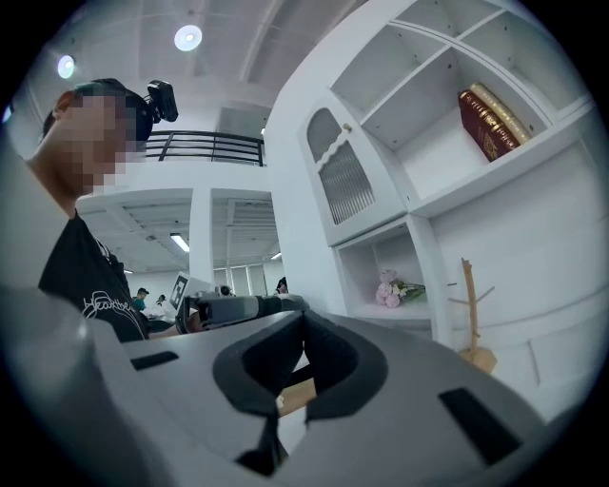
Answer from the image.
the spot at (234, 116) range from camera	254.7 cm.
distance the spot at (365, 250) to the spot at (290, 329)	56.2 cm.
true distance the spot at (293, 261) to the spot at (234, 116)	365.0 cm.
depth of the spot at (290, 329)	8.8 cm.
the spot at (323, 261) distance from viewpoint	99.0 cm.
